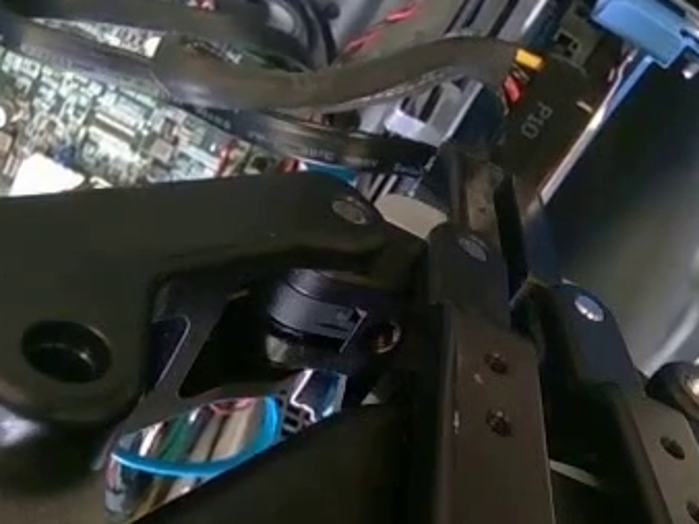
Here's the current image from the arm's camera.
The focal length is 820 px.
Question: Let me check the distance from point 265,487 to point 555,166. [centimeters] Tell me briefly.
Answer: In the real scene, point 265,487 and point 555,166 are separated by 10.5 cm, point to point.

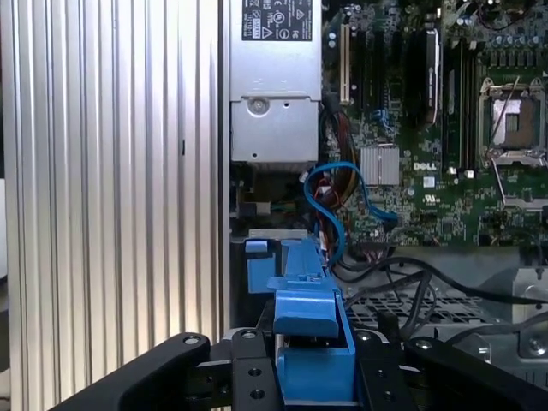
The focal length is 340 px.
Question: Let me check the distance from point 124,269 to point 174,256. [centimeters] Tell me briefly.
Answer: In the real scene, point 124,269 and point 174,256 are separated by 6.1 cm, point to point.

